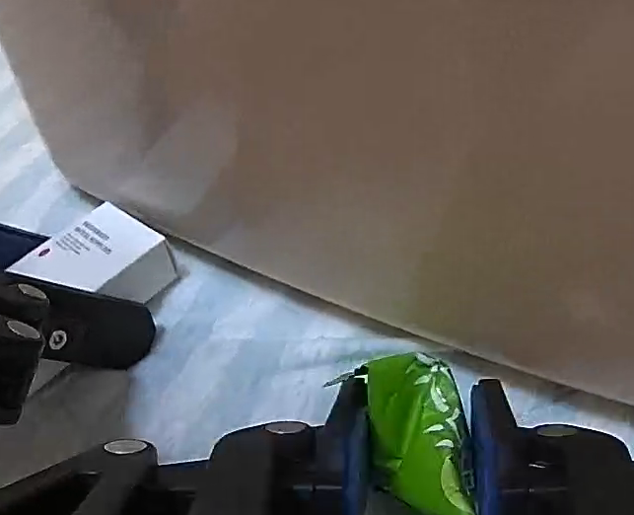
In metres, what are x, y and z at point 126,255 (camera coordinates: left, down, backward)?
(0.051, 0.000, -0.194)

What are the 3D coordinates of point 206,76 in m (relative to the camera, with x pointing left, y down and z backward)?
(0.023, -0.036, -0.143)

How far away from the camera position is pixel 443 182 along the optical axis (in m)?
0.128

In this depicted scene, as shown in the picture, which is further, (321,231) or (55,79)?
(55,79)

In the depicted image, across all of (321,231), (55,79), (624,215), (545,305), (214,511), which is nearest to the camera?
(214,511)

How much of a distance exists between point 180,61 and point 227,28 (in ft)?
0.064

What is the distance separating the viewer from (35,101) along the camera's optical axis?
20.9 cm

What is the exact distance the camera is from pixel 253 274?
203mm

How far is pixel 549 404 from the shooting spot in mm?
162

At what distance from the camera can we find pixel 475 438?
112 millimetres

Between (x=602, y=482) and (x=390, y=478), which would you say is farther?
(x=390, y=478)

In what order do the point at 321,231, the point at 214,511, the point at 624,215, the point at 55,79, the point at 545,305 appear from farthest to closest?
the point at 55,79 > the point at 321,231 > the point at 545,305 > the point at 624,215 > the point at 214,511

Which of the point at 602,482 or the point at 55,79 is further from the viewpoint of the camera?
the point at 55,79

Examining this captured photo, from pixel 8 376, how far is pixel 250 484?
6.6 cm

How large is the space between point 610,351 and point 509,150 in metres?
0.053

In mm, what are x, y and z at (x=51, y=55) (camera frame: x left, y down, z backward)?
(70, -51, -179)

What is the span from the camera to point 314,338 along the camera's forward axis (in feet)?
0.608

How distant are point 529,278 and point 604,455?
0.176ft

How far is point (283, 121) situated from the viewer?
141 mm

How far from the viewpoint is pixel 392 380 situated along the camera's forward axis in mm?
127

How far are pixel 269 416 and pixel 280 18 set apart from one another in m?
0.093

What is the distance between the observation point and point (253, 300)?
19.7 cm
